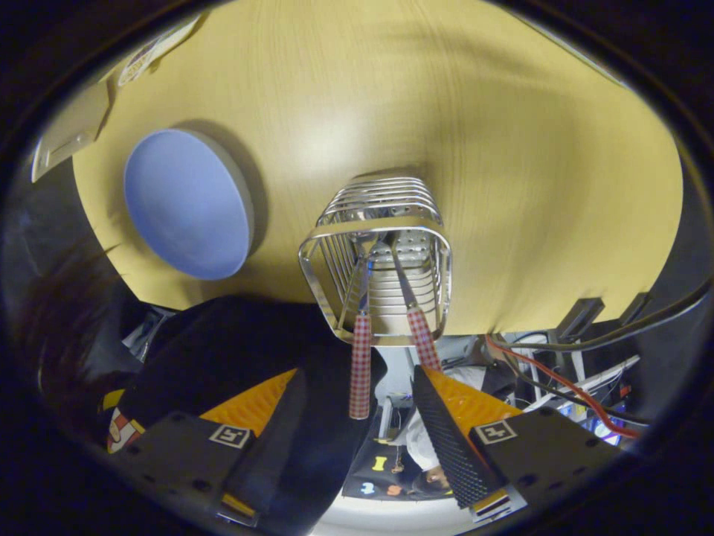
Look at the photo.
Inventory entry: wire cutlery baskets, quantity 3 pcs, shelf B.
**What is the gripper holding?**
Nothing clearly; its jaws look open.

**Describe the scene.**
A light wooden table holds a blue bowl and a metal wire basket with checkered-handled utensils in it. An open gripper with black and orange jaws reaches in from the bottom of the view. Cables and other clutter are visible beyond the table's edge.

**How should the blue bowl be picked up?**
Grip it gently by the rim and keep it level while lifting.

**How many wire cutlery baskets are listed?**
3 pcs

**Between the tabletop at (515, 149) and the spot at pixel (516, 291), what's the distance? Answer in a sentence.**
The distance is about 19 centimetres.

